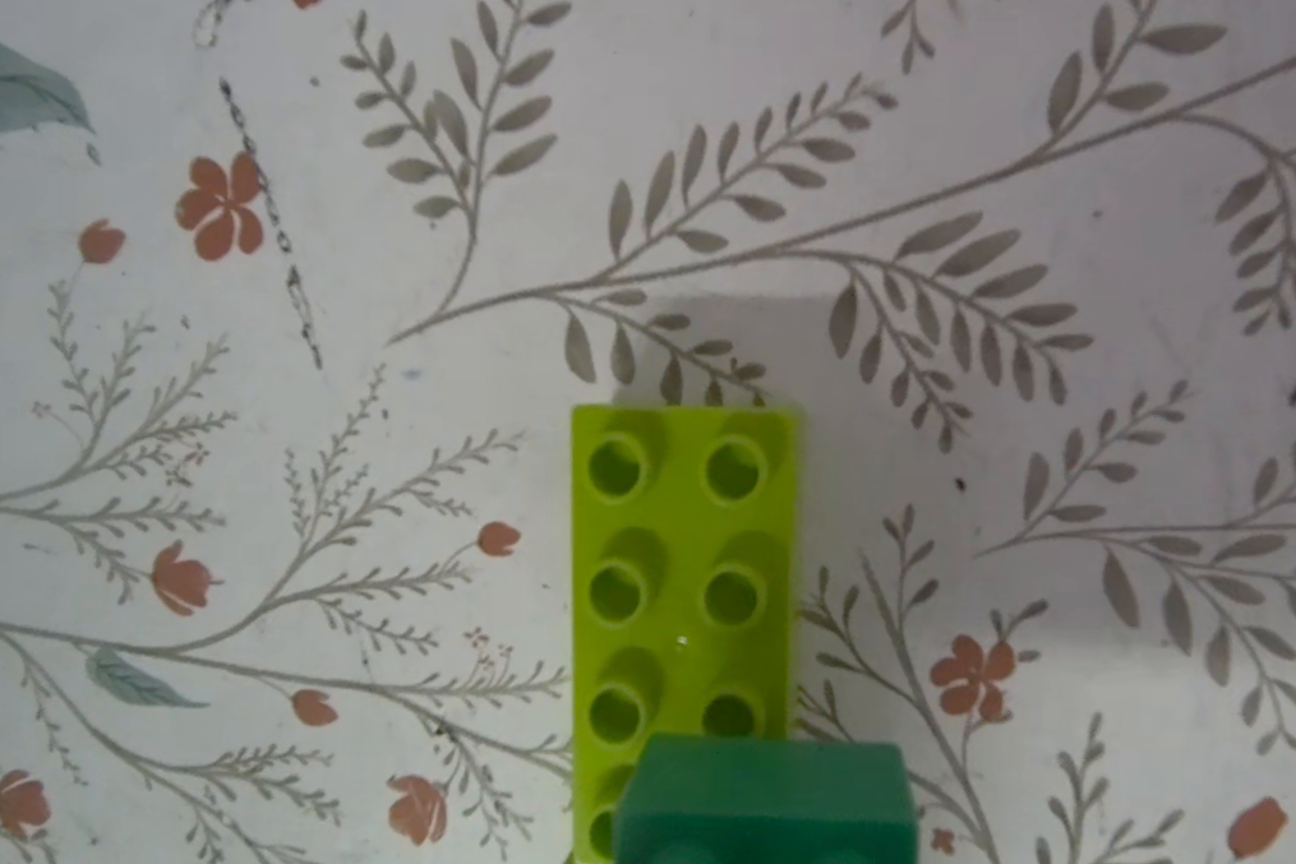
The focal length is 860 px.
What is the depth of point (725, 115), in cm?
13.4
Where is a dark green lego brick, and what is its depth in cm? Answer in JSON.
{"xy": [768, 836], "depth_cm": 8.5}
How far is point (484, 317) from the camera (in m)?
0.141
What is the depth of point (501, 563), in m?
0.144
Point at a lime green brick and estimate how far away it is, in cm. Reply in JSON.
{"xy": [683, 480], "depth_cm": 12.0}
